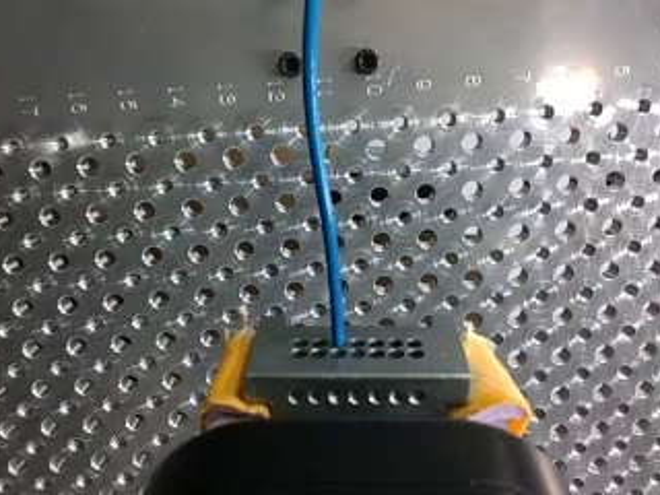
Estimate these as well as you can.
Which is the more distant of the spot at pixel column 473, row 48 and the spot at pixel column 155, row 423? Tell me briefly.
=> I think the spot at pixel column 155, row 423.
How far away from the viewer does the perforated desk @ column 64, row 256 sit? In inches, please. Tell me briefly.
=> Close to 11 inches.
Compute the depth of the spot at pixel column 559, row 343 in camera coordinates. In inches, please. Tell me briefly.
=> The camera is 11 inches from the spot at pixel column 559, row 343.
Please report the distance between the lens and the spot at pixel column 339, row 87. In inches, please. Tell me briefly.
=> Somewhere near 10 inches.
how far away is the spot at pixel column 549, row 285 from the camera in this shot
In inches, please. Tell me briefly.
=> Estimated at 11 inches.
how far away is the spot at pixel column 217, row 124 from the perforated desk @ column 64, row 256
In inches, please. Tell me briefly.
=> Looks like 4 inches.
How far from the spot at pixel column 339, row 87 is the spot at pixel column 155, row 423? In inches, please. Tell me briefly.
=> approx 7 inches
